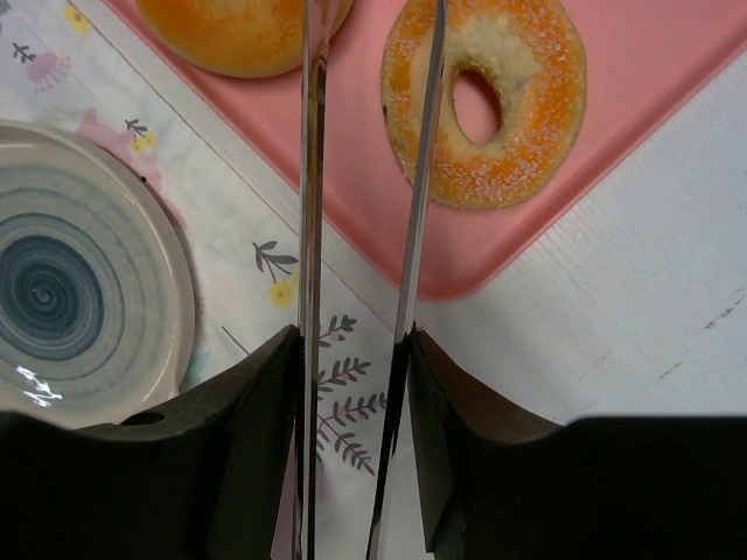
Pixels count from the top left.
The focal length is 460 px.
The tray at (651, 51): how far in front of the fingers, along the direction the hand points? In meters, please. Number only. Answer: 0.124
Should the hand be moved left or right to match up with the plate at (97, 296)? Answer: left
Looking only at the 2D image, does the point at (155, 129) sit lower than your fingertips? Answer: No.
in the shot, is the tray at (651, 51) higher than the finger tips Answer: Yes.
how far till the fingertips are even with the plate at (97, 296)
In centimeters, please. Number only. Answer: 7.3
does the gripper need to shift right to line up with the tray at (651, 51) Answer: Yes.
